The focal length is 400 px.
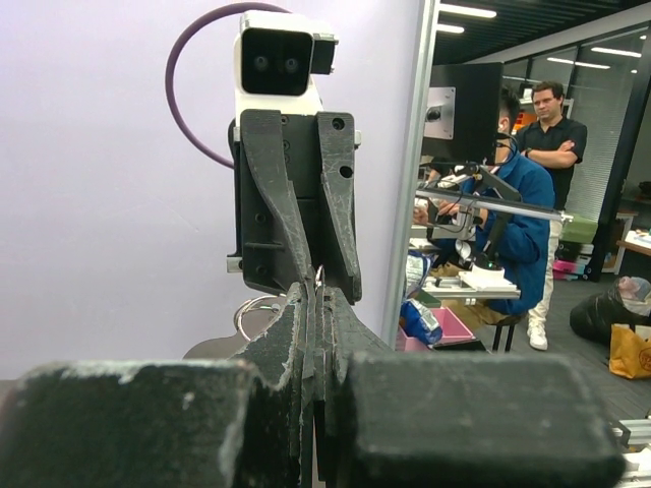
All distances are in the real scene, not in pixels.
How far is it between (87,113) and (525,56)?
557.9cm

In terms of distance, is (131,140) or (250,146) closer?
(250,146)

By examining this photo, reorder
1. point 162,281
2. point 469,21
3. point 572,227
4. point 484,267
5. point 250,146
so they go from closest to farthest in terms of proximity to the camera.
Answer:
point 250,146 < point 162,281 < point 484,267 < point 572,227 < point 469,21

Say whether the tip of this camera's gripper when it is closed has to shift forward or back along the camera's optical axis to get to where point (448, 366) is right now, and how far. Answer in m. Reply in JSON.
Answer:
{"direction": "back", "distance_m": 0.114}

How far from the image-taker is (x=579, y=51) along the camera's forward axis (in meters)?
4.458

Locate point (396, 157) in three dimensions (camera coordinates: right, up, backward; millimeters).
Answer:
(145, 185, -828)

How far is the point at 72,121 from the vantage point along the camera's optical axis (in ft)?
2.336

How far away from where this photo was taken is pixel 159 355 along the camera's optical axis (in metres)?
0.844

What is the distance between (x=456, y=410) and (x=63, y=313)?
36.95 inches

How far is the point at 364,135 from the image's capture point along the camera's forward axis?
2.649ft

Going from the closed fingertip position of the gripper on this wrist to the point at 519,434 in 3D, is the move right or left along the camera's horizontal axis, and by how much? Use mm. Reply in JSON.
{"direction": "right", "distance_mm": 18}

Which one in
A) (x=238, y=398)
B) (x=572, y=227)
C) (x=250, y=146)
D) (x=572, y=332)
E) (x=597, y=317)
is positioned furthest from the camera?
(x=572, y=227)

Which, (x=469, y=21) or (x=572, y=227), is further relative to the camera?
(x=469, y=21)

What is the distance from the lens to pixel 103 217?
76.1cm

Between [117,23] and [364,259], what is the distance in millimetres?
639

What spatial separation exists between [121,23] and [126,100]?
12.6 cm

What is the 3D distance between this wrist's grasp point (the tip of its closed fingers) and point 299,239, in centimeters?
4.0

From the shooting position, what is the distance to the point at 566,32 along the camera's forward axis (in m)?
4.536

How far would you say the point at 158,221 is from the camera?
78.0cm

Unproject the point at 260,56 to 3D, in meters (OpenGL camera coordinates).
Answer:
(-0.038, 0.109, -0.229)

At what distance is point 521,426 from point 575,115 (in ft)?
17.942

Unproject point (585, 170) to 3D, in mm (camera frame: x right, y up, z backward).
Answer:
(2849, 835, -4347)

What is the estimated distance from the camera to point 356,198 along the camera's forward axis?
835 millimetres

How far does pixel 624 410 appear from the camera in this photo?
6.998 feet

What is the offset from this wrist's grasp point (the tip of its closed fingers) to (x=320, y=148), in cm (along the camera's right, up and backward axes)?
(0.0, 7.2, -7.2)

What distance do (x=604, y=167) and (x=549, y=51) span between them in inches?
63.74

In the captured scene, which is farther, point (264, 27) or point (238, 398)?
point (264, 27)
